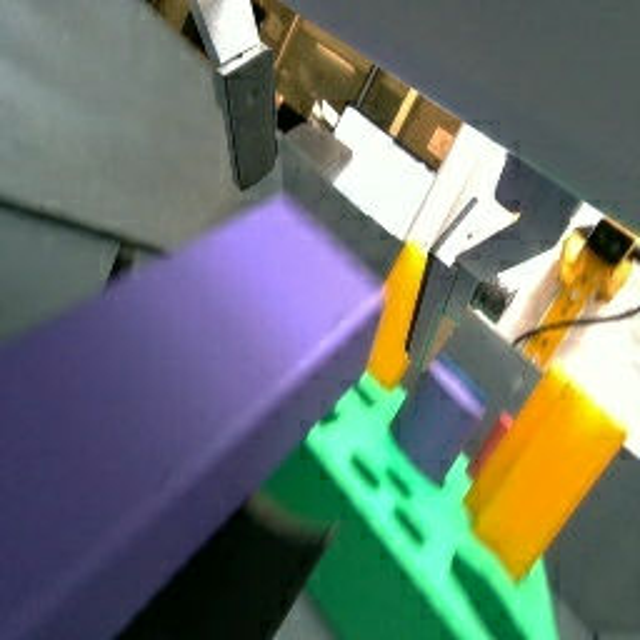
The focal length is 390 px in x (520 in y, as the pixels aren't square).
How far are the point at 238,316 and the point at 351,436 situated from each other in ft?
0.469

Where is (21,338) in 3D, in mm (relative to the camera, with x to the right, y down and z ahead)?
(-78, 4, 104)

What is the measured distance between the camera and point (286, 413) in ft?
0.376

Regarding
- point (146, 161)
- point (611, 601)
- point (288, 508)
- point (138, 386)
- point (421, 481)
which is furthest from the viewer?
point (611, 601)

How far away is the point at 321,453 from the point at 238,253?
0.103 meters

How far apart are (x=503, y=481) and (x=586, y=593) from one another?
0.279 metres

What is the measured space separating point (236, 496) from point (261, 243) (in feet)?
0.217

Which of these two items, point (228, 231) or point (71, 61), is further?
point (71, 61)

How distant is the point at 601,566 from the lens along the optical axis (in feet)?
1.383

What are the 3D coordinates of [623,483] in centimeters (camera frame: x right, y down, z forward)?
(34.3, 13.6, 42.6)

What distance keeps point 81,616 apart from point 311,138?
0.884m

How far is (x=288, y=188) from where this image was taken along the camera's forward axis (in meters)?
0.639

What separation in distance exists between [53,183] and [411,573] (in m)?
0.325

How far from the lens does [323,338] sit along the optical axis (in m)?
0.122

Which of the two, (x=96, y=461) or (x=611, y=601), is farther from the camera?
(x=611, y=601)

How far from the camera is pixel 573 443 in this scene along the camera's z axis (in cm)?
23.6

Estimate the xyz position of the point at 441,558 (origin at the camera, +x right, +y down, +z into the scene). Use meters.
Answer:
(0.069, 0.096, 0.208)

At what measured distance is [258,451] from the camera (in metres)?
0.113

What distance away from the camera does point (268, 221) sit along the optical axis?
151 mm

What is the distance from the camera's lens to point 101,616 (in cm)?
8.8

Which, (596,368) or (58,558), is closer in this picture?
(58,558)

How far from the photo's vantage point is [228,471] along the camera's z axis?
103 millimetres

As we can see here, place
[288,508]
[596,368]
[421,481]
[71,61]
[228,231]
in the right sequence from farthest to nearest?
[596,368]
[71,61]
[421,481]
[288,508]
[228,231]
